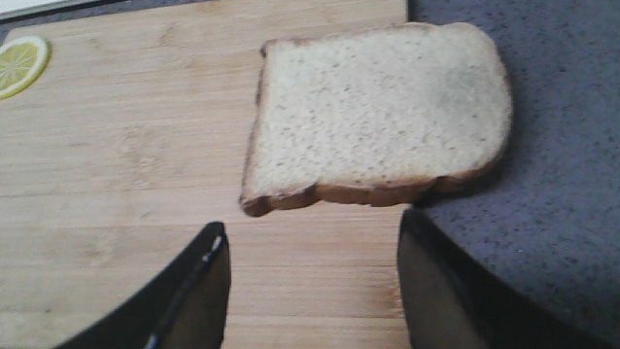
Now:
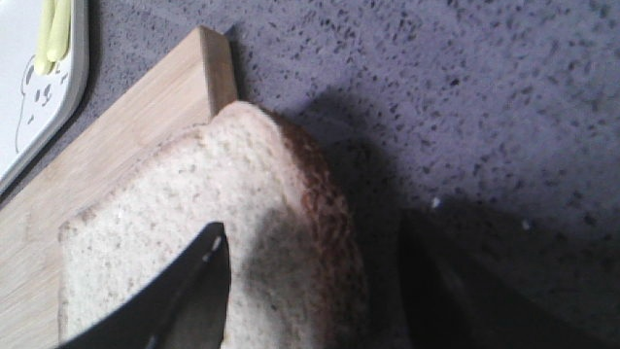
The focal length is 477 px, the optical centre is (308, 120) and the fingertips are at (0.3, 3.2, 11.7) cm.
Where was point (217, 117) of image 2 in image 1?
[447, 25]
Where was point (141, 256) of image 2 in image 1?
[361, 75]
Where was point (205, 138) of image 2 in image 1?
[433, 32]
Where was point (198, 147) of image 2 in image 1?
[426, 34]
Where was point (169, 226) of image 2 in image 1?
[393, 66]
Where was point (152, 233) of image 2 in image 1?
[374, 66]
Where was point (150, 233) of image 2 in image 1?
[372, 66]
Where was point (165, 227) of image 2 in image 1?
[388, 66]
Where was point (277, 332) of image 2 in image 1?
[473, 127]
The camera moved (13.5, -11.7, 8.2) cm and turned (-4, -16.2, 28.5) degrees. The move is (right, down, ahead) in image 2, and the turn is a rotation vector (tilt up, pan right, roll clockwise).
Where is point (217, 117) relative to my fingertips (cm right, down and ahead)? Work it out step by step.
In image 1: (447, 25)
Lens distortion: small
With the camera's turn undone = (447, 25) rotated by (4, 16.2, -28.5) degrees = (526, -121)
Shift in x = 526 - 217 = 309 px
Pixels from centre = 526 - 308 = 218 px
Depth = (focal length * move right - pixels from centre * move ahead) / shift = (477 * 13.5 - 218 * 8.2) / 309 = (6439.5 - 1787.6) / 309 = 4651.9 / 309 = 15.1 cm
Right of the camera = (x - centre x) * depth / focal length = (217 - 308) * 15.1 / 477 = -2.9 cm
Down from the camera = (y - centre y) * depth / focal length = (117 - 120) * 15.1 / 477 = -0.1 cm
Offset = (right, down, depth) - fingertips = (-2.9, -0.1, 15.1) - (0.3, 3.2, 11.7) = (-3.2, -3.3, 3.4) cm
Between the fingers? no
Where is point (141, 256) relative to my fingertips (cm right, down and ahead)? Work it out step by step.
In image 1: (361, 75)
Lens distortion: small
With the camera's turn undone = (361, 75) rotated by (4, 16.2, -28.5) degrees = (462, -18)
Shift in x = 462 - 141 = 321 px
Pixels from centre = 462 - 308 = 154 px
Depth = (focal length * move right - pixels from centre * move ahead) / shift = (477 * 13.5 - 154 * 8.2) / 321 = (6439.5 - 1262.8) / 321 = 5176.7 / 321 = 16.1 cm
Right of the camera = (x - centre x) * depth / focal length = (141 - 308) * 16.1 / 477 = -5.6 cm
Down from the camera = (y - centre y) * depth / focal length = (256 - 120) * 16.1 / 477 = 4.6 cm
Offset = (right, down, depth) - fingertips = (-5.6, 4.6, 16.1) - (0.3, 3.2, 11.7) = (-5.9, 1.4, 4.4) cm
Between the fingers? no
